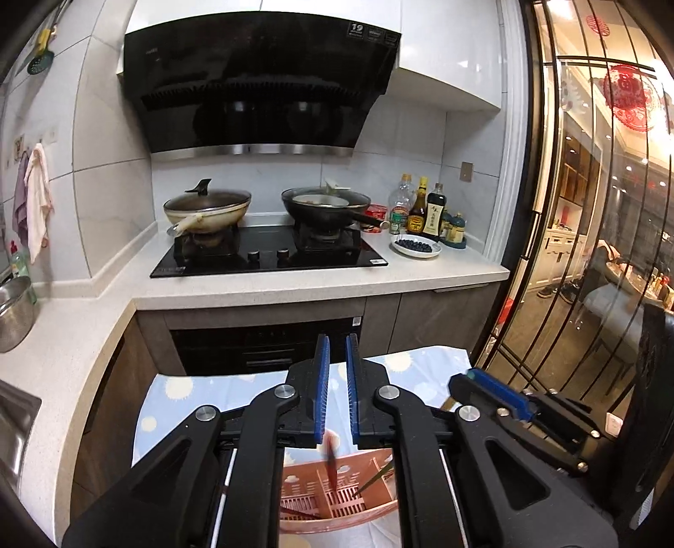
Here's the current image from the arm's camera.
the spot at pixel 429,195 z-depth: 103 centimetres
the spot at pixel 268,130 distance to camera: 89 centimetres
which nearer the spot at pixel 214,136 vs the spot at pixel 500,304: the spot at pixel 214,136
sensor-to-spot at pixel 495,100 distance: 75 centimetres
